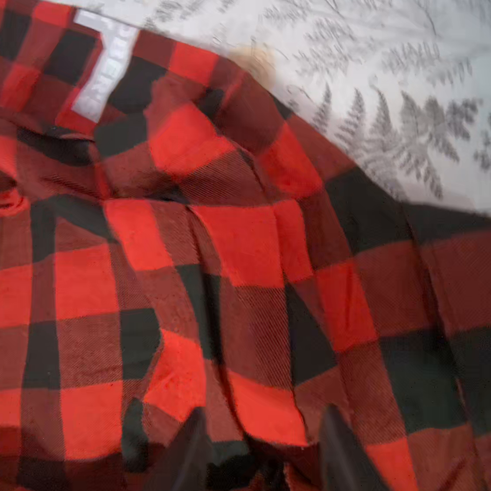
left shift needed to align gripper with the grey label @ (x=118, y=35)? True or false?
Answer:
true
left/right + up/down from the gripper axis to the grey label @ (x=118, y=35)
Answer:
left: 108 mm; up: 127 mm
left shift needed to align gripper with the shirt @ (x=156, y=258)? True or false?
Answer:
true
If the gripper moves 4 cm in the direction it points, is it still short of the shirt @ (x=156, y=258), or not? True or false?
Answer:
true
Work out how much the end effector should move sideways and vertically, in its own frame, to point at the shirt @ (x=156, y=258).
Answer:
left: 48 mm; up: 26 mm
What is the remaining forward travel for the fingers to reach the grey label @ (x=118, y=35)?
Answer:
about 212 mm
